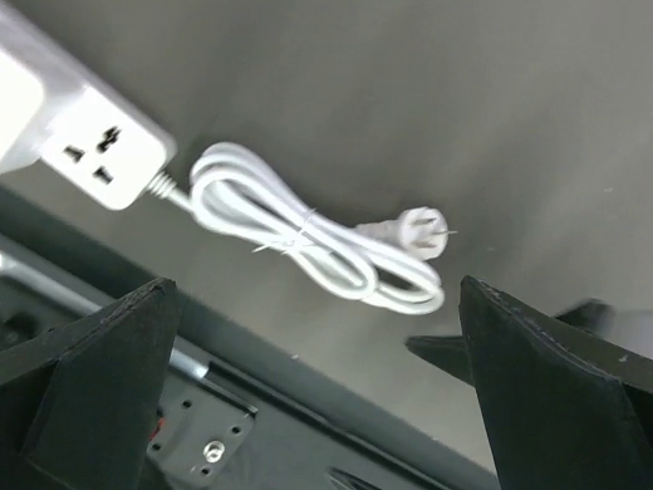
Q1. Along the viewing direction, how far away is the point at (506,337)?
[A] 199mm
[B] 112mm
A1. B

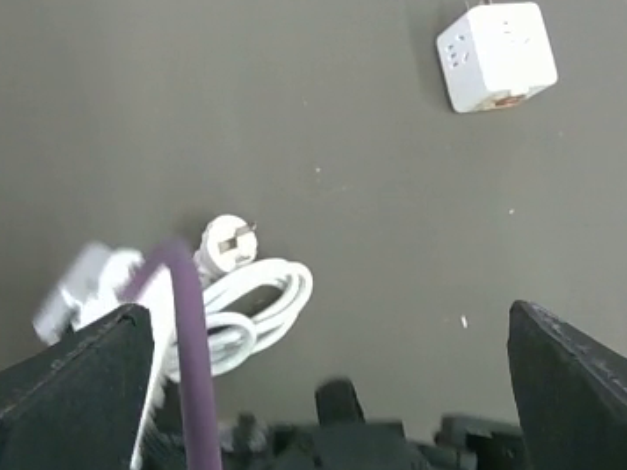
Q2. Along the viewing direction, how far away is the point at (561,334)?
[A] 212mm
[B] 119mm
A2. B

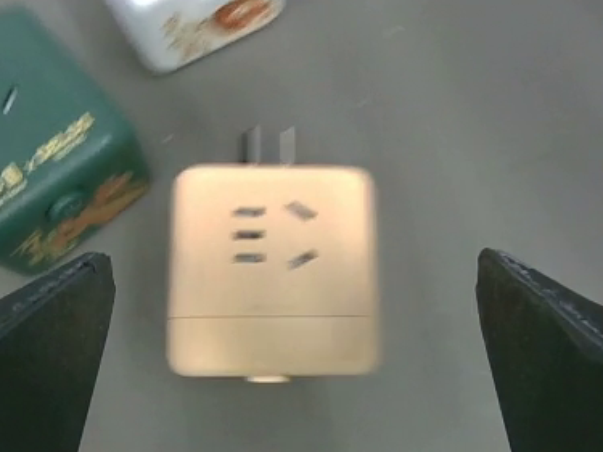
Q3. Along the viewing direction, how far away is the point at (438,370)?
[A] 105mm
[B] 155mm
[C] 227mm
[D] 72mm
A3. C

